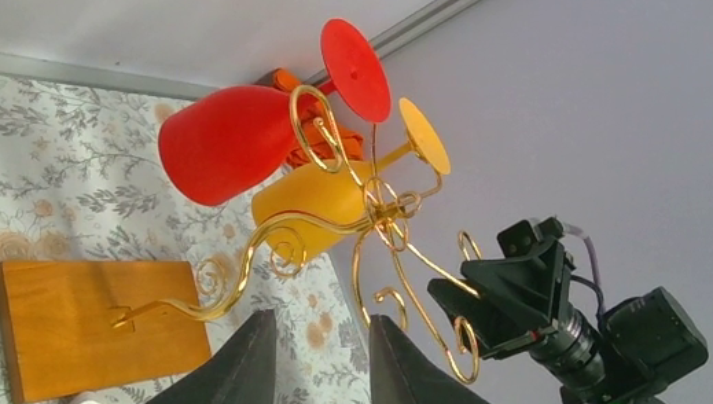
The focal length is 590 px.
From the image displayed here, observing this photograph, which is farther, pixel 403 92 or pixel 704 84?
pixel 403 92

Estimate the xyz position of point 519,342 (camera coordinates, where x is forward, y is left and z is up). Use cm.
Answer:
(48.1, -13.3, -11.6)

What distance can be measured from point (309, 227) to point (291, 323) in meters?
0.370

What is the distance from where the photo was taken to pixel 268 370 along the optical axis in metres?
0.115

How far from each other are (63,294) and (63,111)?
0.214 metres

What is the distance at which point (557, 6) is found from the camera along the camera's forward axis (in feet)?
2.766

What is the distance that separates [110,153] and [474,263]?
1.388 feet

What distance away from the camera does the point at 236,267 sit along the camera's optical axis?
750mm

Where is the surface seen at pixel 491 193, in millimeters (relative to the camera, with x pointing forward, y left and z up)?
(895, -200, 12)

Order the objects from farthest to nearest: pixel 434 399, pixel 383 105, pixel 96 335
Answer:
1. pixel 96 335
2. pixel 383 105
3. pixel 434 399

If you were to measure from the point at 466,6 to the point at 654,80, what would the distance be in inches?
11.00

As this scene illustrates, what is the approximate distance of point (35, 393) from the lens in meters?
0.456

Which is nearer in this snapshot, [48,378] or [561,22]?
[48,378]

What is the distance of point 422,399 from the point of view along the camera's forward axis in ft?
0.287

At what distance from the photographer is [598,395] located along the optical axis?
1.689 ft

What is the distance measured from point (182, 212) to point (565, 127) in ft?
1.745

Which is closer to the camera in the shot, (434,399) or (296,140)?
(434,399)

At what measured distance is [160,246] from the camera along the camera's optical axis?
655mm

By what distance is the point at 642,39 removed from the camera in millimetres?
796

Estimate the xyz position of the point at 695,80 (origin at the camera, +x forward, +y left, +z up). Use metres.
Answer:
(0.769, -0.427, 0.152)

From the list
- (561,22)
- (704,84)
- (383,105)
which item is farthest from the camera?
(561,22)

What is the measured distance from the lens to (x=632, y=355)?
498 millimetres

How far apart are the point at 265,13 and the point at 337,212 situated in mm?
381
